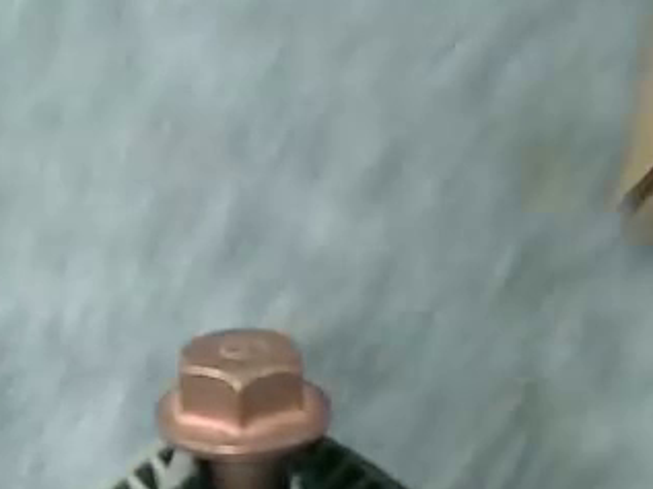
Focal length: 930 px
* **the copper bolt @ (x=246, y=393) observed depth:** 11 centimeters.
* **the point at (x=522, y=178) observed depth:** 19 centimeters.
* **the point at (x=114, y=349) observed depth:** 17 centimeters.
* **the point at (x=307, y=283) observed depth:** 17 centimeters.
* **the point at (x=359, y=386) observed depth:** 17 centimeters.
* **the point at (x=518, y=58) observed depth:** 20 centimeters.
